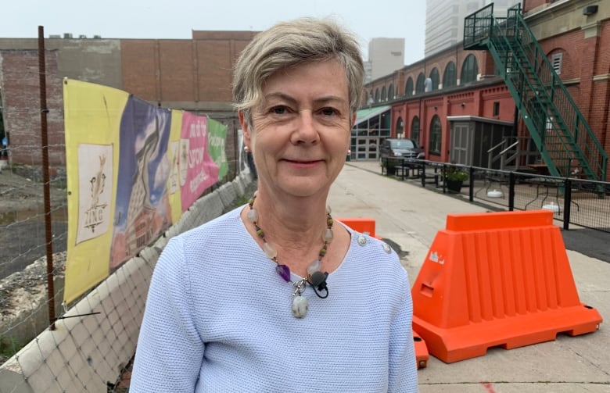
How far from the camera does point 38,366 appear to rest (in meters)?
2.39

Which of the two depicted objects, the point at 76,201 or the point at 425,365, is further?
the point at 425,365

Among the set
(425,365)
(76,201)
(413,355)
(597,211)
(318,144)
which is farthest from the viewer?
(597,211)

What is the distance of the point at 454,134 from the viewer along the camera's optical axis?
19781mm

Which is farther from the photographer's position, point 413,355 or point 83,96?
point 83,96

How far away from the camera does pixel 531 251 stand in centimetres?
436

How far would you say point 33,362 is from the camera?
7.79ft

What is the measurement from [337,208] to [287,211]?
10.6 meters

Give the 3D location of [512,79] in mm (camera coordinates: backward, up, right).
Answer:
(-17609, 4674, 8274)

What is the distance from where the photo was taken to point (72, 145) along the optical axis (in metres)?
2.84

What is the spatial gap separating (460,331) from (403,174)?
1641cm

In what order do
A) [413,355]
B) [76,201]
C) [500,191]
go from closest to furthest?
[413,355] < [76,201] < [500,191]

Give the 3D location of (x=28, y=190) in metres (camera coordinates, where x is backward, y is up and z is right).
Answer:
(-17.67, 0.25, -11.06)

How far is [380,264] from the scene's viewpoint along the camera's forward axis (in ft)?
5.08

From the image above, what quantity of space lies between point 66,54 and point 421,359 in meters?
46.1

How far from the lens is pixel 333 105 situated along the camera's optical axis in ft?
4.38

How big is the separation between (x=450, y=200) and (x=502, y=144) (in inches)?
272

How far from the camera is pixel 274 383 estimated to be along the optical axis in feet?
4.06

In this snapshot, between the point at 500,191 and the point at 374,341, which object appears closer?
the point at 374,341

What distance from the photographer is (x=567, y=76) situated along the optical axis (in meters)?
17.1

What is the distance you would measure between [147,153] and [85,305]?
1873 mm

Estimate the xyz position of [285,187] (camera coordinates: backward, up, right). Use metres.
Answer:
(-1.33, 0.03, -0.06)

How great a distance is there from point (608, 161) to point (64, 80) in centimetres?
1685
